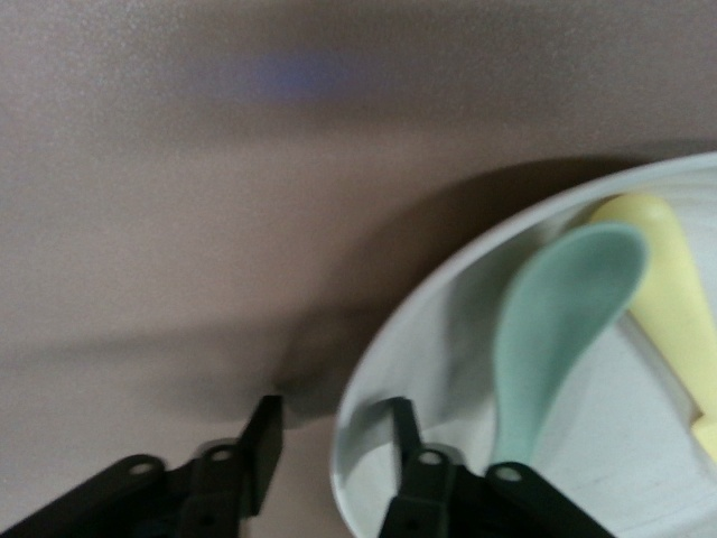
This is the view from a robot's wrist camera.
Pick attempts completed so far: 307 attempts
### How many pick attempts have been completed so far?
So far, 307 attempts have been completed.

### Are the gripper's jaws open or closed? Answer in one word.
Open

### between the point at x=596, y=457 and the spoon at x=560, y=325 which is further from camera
point at x=596, y=457

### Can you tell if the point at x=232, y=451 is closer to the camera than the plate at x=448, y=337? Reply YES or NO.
YES

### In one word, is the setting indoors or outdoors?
Indoors

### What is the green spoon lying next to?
A yellow utensil

